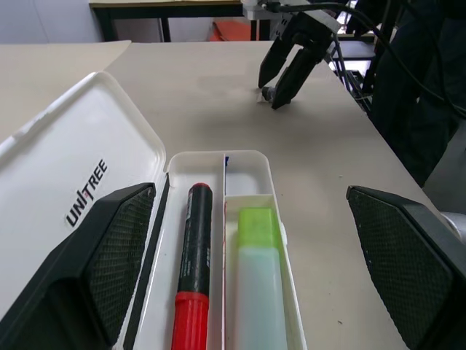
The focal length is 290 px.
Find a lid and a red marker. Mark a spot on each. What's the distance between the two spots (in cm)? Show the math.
Lid: pixel (91, 146), depth ≈ 17.2 cm
Red marker: pixel (191, 300), depth ≈ 16.2 cm
Difference in the image plane ≈ 10.8 cm
Depth difference = 17.2 - 16.2 = 1.0 cm
Straight-line distance = sqrt(difference in the image plane^2 + depth difference^2) = sqrt(10.8^2 + 1.0^2) = 10.8 cm
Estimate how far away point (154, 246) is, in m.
0.20
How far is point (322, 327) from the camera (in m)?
0.16
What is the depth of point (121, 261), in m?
0.07
